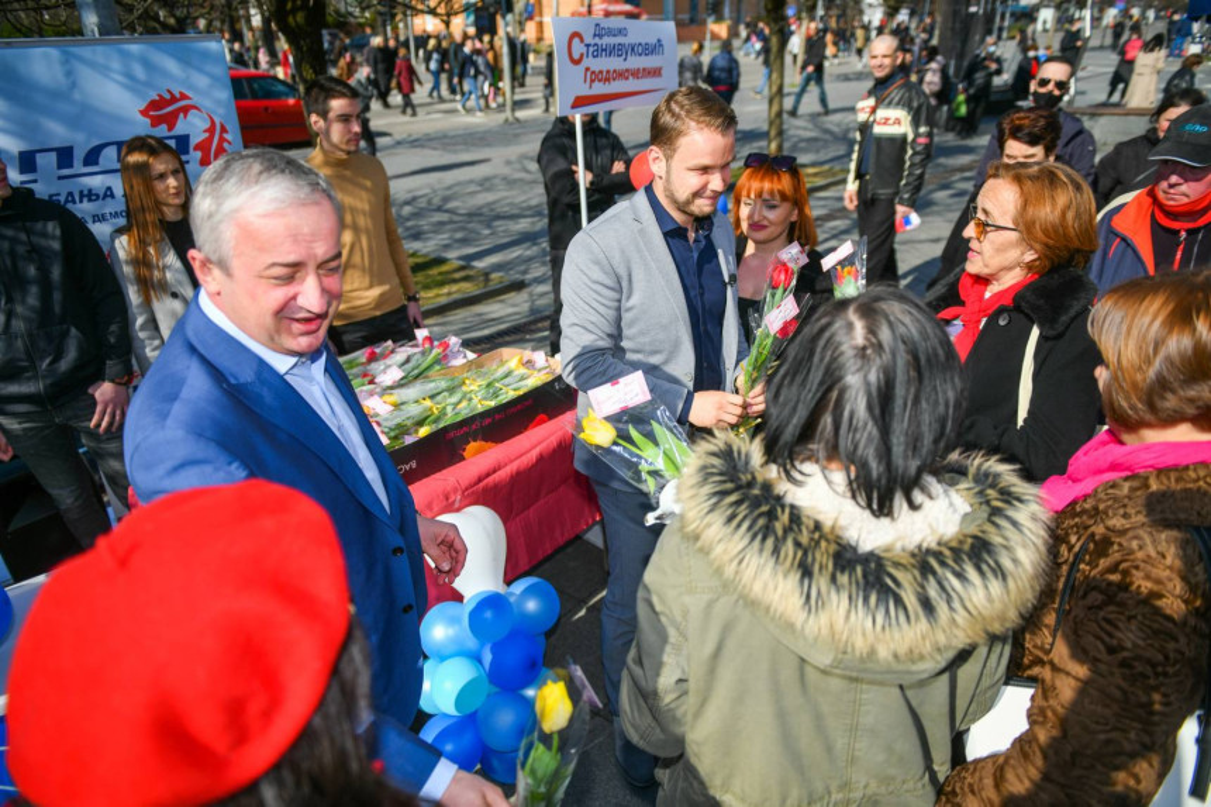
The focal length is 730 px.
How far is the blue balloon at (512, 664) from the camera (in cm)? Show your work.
Endpoints: (515, 630), (515, 691)
Actual size ≈ 24.1 cm
Size in the image = 691 - 630 = 61 px
Depth = focal length × actual size / size in the image = 730 × 24.1 / 61 = 288.4 cm
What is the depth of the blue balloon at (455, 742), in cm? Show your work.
Endpoints: (420, 736), (480, 736)
Actual size ≈ 21.9 cm
Size in the image = 480 - 420 = 60 px
Depth = focal length × actual size / size in the image = 730 × 21.9 / 60 = 266.4 cm
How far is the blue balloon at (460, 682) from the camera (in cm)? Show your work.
Endpoints: (460, 656), (460, 715)
Actual size ≈ 22.8 cm
Size in the image = 715 - 656 = 59 px
Depth = focal length × actual size / size in the image = 730 × 22.8 / 59 = 282.1 cm
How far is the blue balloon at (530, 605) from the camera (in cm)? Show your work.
Endpoints: (533, 576), (533, 634)
Actual size ≈ 25.1 cm
Size in the image = 634 - 576 = 58 px
Depth = focal length × actual size / size in the image = 730 × 25.1 / 58 = 315.9 cm
